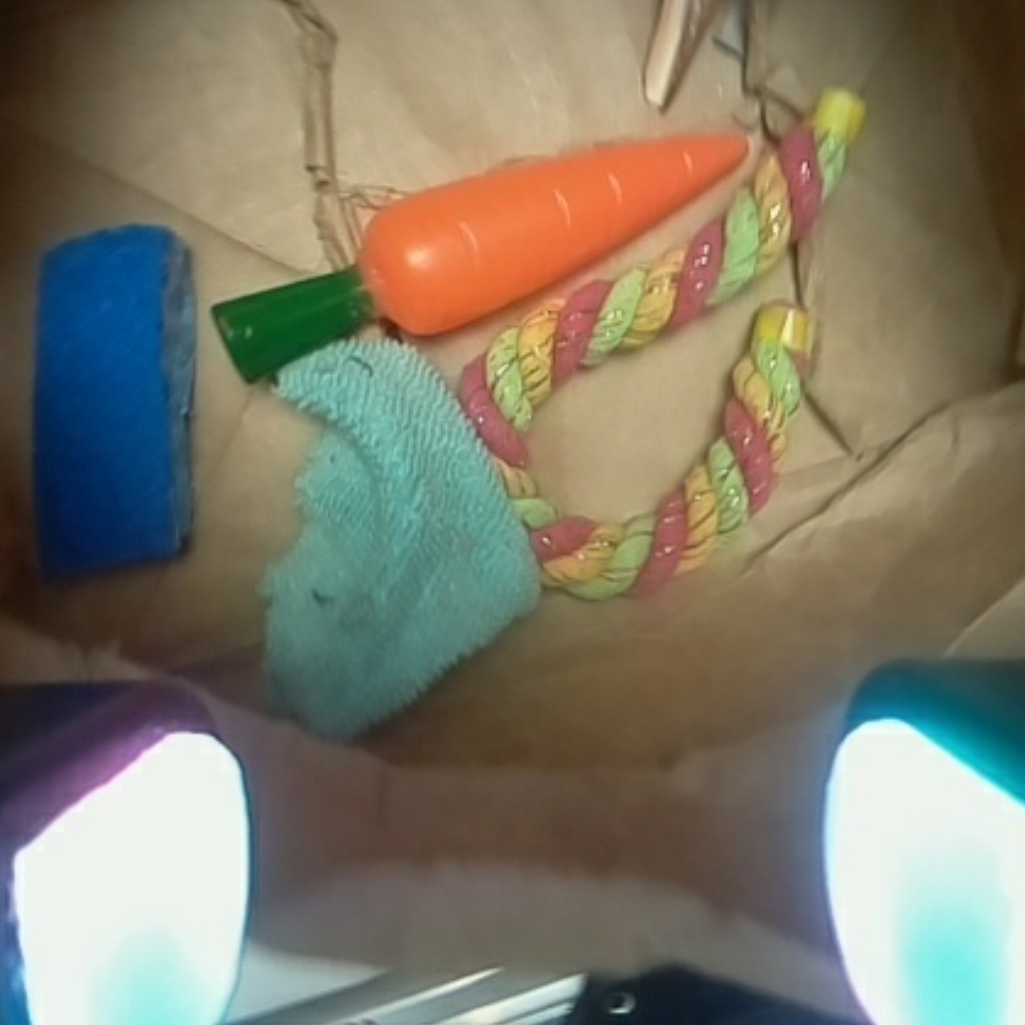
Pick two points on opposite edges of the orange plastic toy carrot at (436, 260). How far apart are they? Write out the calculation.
Physical size: about 12.3 cm
Endpoints: (227, 344), (745, 137)
Size in pixels = sqrt((745 - 227)^2 + (344 - 137)^2) = 558 px
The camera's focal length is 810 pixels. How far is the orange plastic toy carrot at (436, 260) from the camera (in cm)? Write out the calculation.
Depth = focal length * physical size / size in pixels = 810 * 12.3 / 558 = 17.9 cm
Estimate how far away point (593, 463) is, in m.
0.193
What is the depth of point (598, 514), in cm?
19.3
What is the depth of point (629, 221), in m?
0.177
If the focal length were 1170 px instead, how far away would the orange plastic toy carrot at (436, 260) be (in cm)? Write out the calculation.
Depth = focal length * physical size / size in pixels = 1170 * 12.3 / 558 = 25.8 cm
